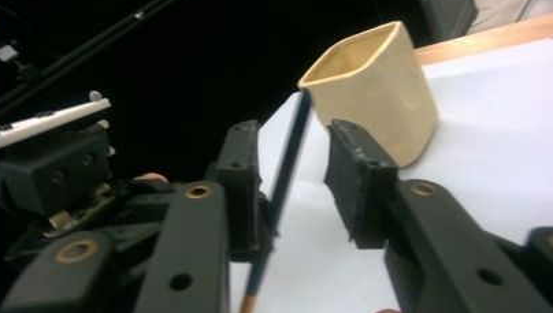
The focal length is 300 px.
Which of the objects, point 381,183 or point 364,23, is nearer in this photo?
point 381,183

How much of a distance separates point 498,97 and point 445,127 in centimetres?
5.3

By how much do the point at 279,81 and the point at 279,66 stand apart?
64mm

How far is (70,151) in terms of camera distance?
0.16 meters

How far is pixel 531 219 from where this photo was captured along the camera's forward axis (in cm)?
18.7

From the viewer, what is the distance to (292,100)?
0.59 m

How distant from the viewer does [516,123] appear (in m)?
0.25

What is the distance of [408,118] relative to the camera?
254mm

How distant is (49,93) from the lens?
35.06 inches

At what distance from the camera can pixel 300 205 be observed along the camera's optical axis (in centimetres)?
32.8

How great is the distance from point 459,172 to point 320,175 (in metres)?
0.14

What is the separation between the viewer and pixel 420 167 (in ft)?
0.89

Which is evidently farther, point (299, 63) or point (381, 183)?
point (299, 63)

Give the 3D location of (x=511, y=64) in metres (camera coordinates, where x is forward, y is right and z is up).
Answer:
(0.303, 0.240, 0.094)

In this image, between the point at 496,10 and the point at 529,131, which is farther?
the point at 496,10

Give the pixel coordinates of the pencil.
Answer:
(292, 151)

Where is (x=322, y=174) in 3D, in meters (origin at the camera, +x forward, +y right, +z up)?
(0.348, 0.053, -0.021)

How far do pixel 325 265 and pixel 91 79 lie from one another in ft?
3.30
